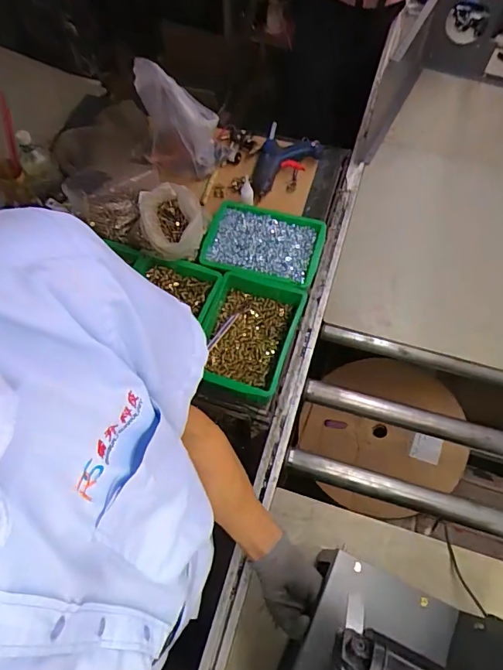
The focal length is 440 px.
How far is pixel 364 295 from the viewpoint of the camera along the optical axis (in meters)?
1.192

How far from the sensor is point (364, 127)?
3.932 feet

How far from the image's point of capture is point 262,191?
3.499 feet

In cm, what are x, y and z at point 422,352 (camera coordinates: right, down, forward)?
(36.2, 3.7, 92.7)

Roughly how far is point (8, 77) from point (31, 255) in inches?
52.68

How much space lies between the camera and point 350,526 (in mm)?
783

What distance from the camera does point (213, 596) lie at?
693 millimetres

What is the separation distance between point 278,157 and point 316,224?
0.802ft

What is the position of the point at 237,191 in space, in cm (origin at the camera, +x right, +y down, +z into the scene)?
(-3.3, -35.2, 107.5)

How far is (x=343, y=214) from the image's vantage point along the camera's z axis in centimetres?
108.8

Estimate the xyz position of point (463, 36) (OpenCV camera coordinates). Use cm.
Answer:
(76.8, -107.8, 158.6)

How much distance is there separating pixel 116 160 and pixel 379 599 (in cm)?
98.8

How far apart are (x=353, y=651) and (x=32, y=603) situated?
28.0 cm

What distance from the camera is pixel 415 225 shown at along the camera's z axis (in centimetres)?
123.9

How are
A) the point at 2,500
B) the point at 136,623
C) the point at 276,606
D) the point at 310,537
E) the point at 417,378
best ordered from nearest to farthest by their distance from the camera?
the point at 2,500 < the point at 136,623 < the point at 276,606 < the point at 310,537 < the point at 417,378

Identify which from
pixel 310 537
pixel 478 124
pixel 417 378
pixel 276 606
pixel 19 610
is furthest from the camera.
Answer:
pixel 478 124

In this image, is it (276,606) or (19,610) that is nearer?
(19,610)

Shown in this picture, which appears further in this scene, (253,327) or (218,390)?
(253,327)

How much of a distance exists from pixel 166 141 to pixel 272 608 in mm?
1014

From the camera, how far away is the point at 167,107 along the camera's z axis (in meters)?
0.935

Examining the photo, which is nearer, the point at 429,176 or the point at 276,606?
the point at 276,606

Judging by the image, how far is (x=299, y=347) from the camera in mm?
928

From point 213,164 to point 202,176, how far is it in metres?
0.041
